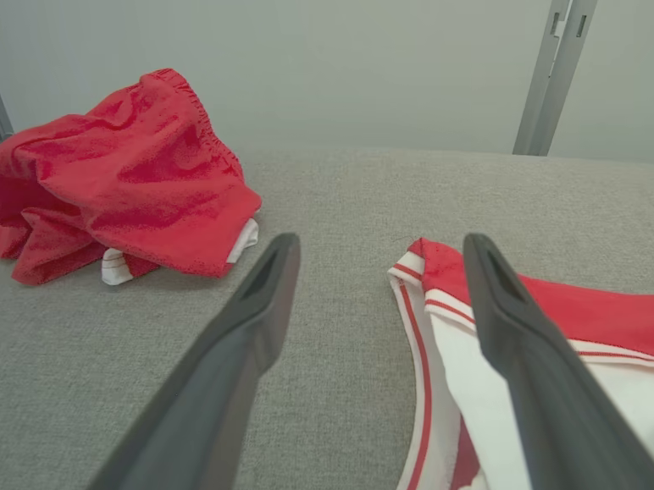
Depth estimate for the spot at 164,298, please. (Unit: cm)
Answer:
About 27.0 cm.
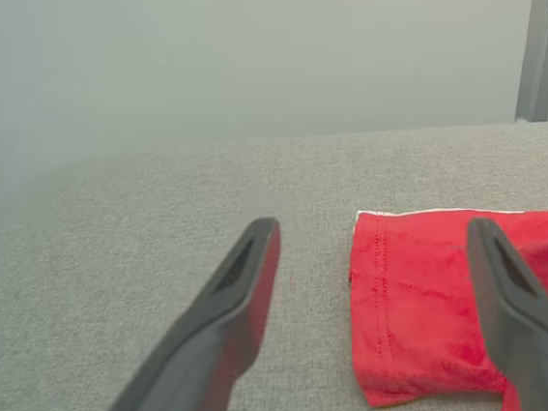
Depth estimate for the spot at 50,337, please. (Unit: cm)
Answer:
About 26.9 cm.
